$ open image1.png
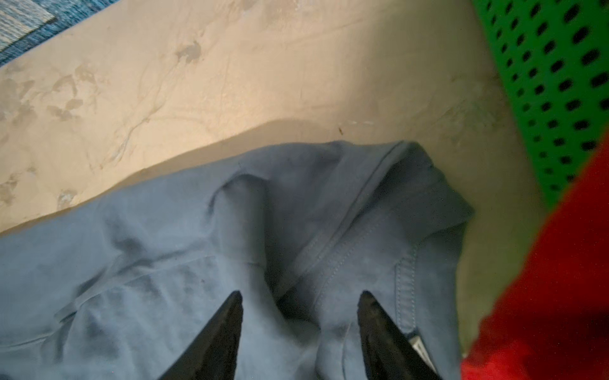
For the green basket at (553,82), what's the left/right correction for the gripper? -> right: 10.1 cm
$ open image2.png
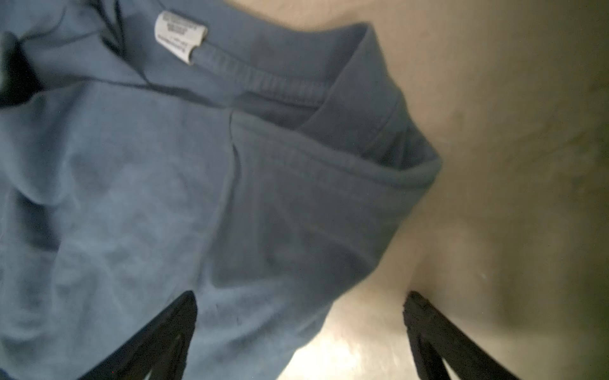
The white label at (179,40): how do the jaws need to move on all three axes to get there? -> left: 6.0 cm, then up: 10.2 cm, then forward: 6.8 cm
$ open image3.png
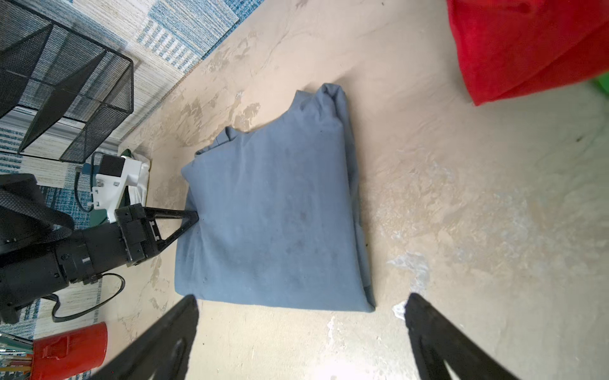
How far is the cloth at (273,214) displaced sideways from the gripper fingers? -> left: 2.9 cm
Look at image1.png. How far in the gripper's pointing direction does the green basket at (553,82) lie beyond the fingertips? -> 3.0 cm
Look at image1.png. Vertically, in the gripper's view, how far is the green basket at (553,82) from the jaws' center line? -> up: 8.4 cm
